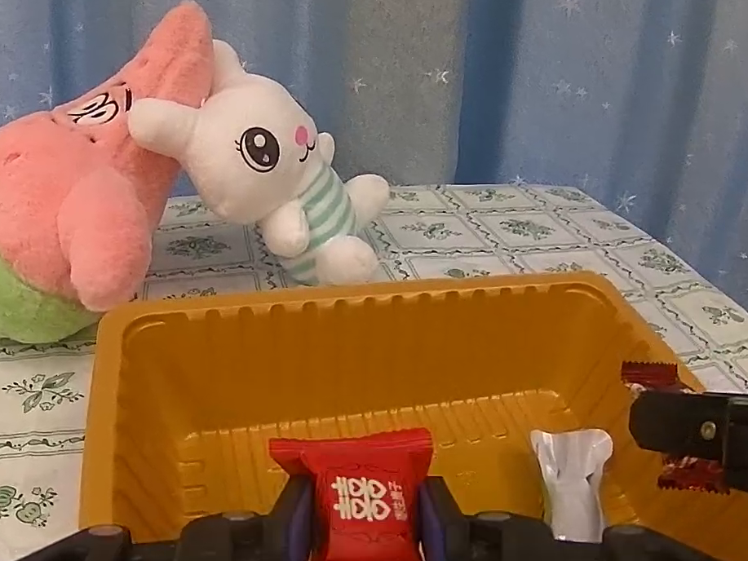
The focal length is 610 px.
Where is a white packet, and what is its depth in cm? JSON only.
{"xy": [573, 457], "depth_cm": 27.5}
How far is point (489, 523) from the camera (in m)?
0.10
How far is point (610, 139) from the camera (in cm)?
68.2
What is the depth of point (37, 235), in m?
0.29
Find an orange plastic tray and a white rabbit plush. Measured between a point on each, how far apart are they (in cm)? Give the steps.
Orange plastic tray: at (478, 360), depth ≈ 32.8 cm
White rabbit plush: at (252, 151), depth ≈ 35.4 cm
Offset in the image plane ≈ 18.1 cm
Depth offset = 35.4 − 32.8 = 2.6 cm
Straight-line distance = √(offset in the image plane² + depth offset²) = √(18.1² + 2.6²) = 18.3 cm
